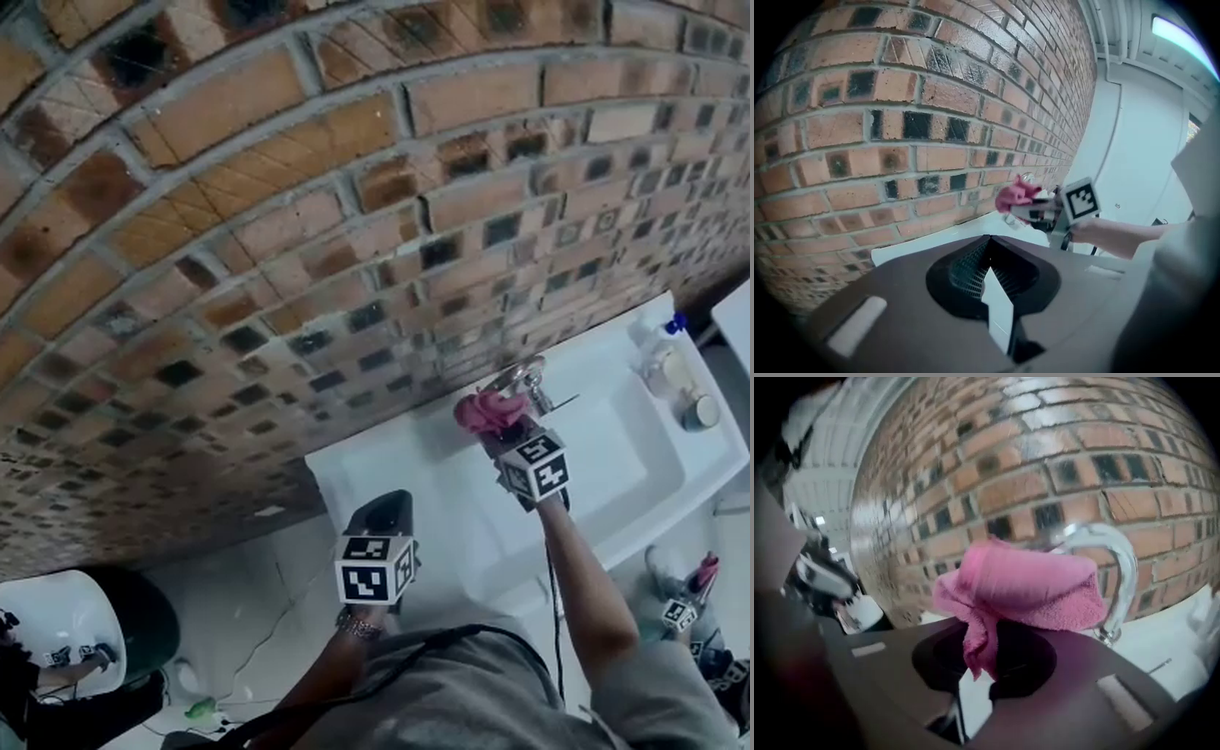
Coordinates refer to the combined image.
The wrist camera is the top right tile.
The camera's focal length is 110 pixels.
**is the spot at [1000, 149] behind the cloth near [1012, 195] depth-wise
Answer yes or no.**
yes

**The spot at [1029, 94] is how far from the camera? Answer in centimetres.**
26.2

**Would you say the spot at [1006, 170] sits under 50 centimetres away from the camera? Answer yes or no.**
yes

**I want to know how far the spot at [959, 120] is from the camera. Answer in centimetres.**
19.3

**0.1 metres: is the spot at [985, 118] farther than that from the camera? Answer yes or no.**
yes

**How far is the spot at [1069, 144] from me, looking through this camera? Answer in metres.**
0.771

